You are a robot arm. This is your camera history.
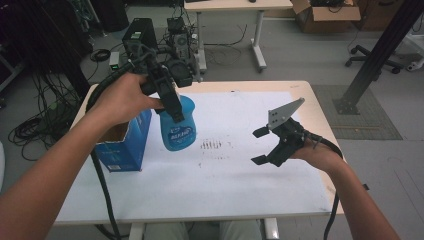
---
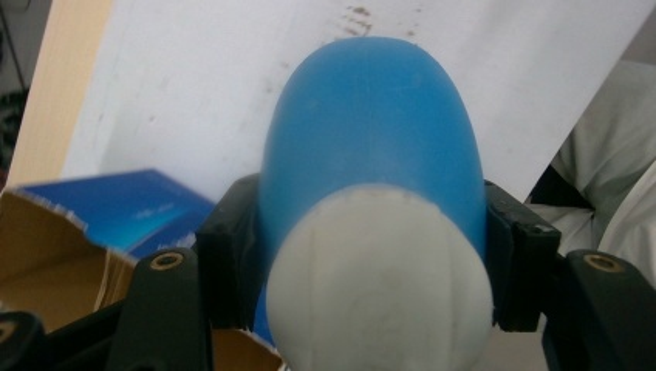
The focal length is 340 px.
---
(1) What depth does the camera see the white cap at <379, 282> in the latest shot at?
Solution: About 58 mm
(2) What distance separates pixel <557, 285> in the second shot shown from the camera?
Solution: About 71 mm
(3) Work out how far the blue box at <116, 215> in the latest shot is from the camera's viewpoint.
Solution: About 281 mm
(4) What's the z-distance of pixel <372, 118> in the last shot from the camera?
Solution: About 79 mm
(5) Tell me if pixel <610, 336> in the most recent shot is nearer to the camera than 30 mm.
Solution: No
